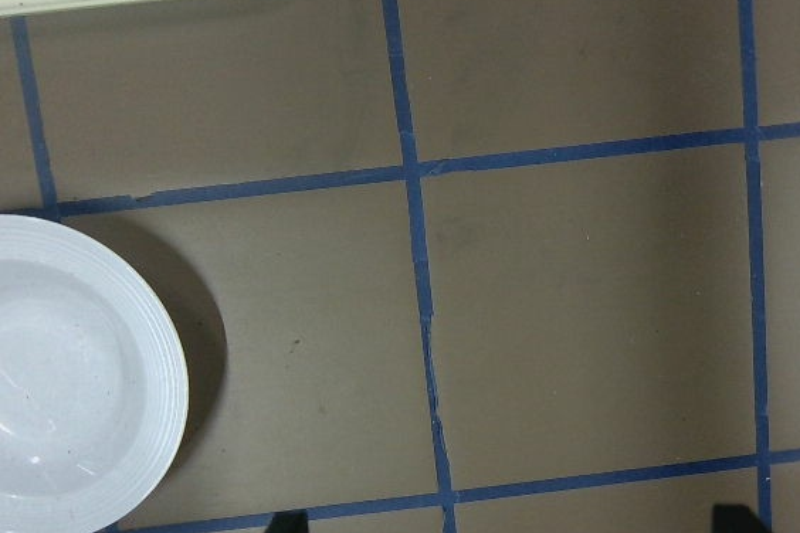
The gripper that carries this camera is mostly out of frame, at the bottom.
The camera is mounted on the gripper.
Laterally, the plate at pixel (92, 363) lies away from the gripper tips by 266 mm to the left.
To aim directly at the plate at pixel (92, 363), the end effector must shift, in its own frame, down.
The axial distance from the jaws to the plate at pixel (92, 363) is 296 mm.
